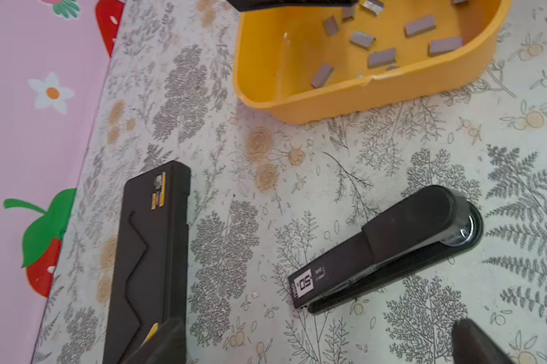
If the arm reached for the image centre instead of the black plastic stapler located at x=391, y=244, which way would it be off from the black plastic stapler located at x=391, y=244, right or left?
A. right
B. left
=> B.
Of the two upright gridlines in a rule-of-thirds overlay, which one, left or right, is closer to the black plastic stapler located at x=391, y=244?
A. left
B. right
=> B.
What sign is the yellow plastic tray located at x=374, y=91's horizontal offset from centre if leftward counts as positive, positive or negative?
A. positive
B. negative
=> B.
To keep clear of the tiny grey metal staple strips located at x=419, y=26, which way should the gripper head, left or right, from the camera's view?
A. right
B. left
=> B.
